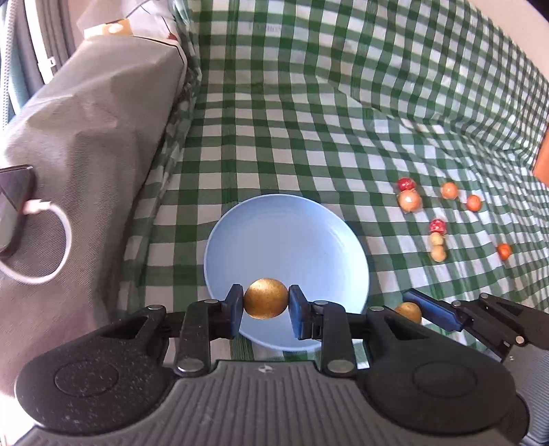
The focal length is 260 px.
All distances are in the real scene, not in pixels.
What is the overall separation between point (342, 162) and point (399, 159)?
143 mm

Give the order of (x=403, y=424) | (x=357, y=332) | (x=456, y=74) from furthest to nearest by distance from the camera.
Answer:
(x=456, y=74)
(x=357, y=332)
(x=403, y=424)

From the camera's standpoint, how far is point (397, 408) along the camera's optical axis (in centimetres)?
4.1

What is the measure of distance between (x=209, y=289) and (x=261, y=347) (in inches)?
3.27

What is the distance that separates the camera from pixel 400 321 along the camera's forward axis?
8.2 centimetres

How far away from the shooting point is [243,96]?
476 millimetres

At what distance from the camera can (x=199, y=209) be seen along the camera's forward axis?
33.2cm

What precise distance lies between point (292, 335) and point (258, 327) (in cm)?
3.9

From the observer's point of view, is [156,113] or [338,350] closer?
[338,350]

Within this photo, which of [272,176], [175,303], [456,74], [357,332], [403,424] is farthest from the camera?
[456,74]

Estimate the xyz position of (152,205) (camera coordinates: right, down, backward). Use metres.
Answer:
(-0.145, -0.029, -0.298)

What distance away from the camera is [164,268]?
10.97 inches

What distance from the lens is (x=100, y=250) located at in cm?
18.5

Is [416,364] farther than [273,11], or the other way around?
[273,11]

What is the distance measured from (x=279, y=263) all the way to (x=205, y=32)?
48.2 centimetres

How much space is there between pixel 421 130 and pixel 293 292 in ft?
2.094

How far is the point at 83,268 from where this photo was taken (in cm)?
15.8

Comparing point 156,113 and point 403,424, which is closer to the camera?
point 403,424

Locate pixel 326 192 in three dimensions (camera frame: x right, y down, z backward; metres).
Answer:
(0.090, -0.056, -0.384)

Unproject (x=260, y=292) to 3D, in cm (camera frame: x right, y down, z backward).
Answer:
(-0.4, 3.3, -13.0)

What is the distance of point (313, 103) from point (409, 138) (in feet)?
0.766

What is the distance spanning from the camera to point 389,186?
1.377 ft

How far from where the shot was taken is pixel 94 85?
205mm
